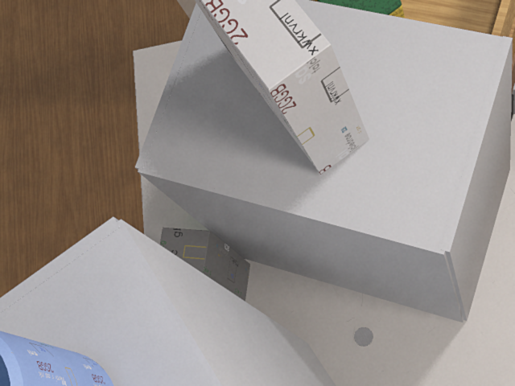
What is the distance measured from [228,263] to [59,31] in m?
1.51

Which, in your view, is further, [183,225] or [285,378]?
[183,225]

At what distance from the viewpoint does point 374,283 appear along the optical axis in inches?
43.29

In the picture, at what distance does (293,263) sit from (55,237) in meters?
1.28

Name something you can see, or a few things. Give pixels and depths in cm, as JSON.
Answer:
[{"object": "box", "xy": [291, 73], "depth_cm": 66.8}]

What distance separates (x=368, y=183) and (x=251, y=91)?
6.00 inches

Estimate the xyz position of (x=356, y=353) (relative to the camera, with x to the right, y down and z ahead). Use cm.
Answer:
(12.9, 20.9, 119.6)

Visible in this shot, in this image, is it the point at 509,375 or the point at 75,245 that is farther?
the point at 509,375

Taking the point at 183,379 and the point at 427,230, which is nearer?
the point at 183,379

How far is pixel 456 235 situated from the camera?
0.82m

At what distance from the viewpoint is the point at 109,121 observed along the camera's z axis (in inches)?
93.39

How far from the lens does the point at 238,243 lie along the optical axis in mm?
1148

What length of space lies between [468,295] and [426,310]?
84 mm

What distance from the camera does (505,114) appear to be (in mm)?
972

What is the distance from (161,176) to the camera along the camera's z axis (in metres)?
0.90

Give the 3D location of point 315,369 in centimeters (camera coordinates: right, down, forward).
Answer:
(7.0, 21.2, 110.2)

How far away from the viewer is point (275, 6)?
27.03 inches

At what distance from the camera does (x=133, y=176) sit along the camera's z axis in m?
2.31
